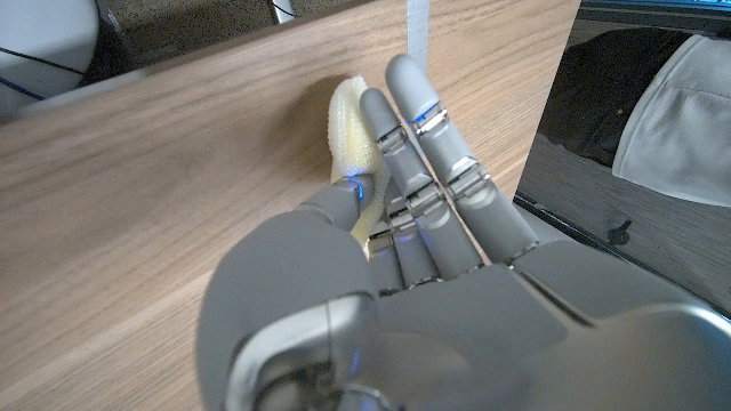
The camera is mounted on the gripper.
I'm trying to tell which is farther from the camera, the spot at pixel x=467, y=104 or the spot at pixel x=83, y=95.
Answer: the spot at pixel x=467, y=104
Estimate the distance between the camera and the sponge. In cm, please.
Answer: 12.8 centimeters
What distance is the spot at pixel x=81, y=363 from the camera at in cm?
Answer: 16.2 centimeters
